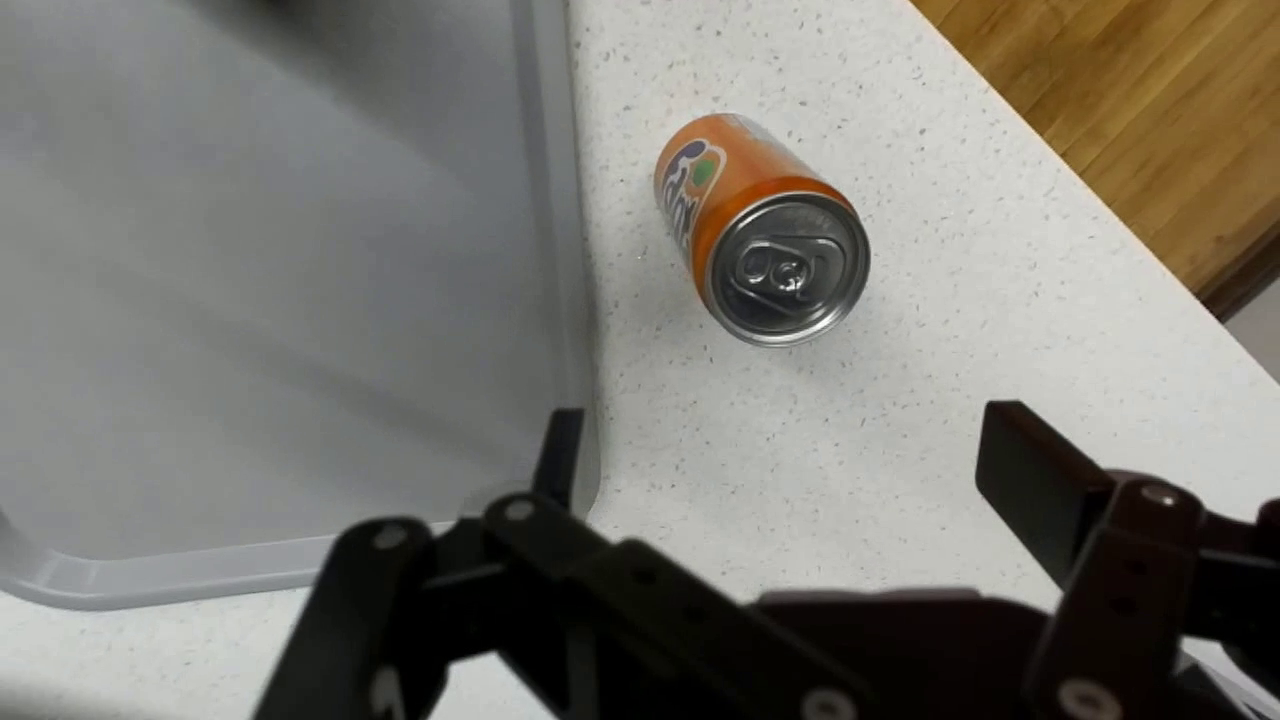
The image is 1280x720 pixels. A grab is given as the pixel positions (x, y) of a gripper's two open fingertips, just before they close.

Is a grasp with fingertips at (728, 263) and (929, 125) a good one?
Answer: No

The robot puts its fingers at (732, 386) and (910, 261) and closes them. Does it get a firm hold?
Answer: No

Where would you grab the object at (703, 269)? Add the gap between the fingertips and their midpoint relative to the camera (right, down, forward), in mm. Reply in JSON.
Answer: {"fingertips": [[671, 300], [851, 163]], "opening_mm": 77, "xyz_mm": [39, -41, 255]}

